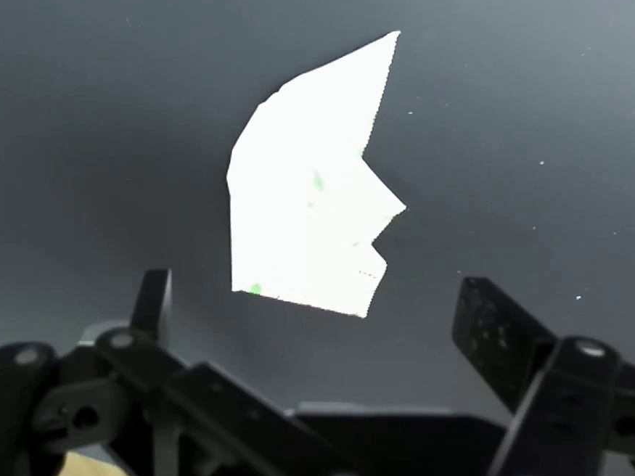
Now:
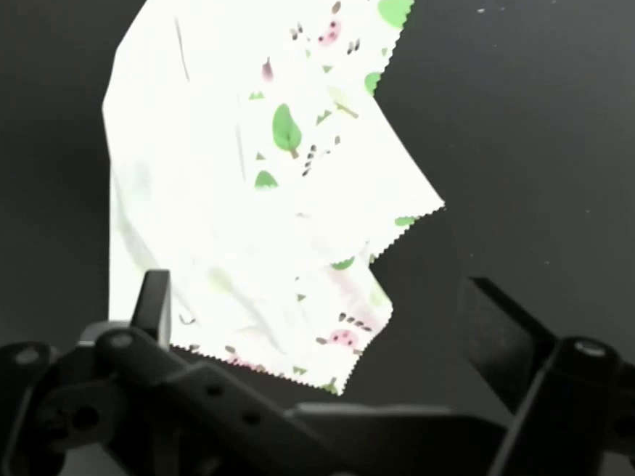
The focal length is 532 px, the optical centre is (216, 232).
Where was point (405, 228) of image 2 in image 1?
[388, 222]
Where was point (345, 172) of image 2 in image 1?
[352, 196]
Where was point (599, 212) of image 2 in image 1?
[494, 203]
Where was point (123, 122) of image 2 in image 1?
[236, 183]
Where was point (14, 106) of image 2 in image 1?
[182, 181]
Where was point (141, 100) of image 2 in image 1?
[244, 172]
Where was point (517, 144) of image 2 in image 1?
[441, 173]
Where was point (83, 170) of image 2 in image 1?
[217, 208]
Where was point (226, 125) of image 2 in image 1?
[287, 179]
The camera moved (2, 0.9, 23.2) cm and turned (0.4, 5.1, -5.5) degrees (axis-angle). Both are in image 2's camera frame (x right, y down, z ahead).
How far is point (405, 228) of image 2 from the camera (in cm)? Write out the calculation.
In image 1: (388, 222)
Lens distortion: small
Without the rotation = (388, 222) rotated by (-0.4, -5.1, 5.5) degrees = (337, 240)
Parallax in x = 337 − 405 = -68 px
Pixels from centre = 337 − 216 = 121 px
Depth = (focal length × move right − pixels from centre × move ahead) / parallax = (532 × 2 − 121 × 23.2) / (-68) = (1064 − 2807.2) / (-68) = -1743.2 / (-68) = 25.6 cm
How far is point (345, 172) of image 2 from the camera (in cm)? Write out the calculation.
In image 1: (352, 196)
Lens distortion: small
Without the rotation = (352, 196) rotated by (-0.4, -5.1, 5.5) degrees = (305, 211)
Parallax in x = 305 − 345 = -40 px
Pixels from centre = 305 − 216 = 89 px
Depth = (focal length × move right − pixels from centre × move ahead) / parallax = (532 × 2 − 89 × 23.2) / (-40) = (1064 − 2064.8) / (-40) = -1000.8 / (-40) = 25.0 cm
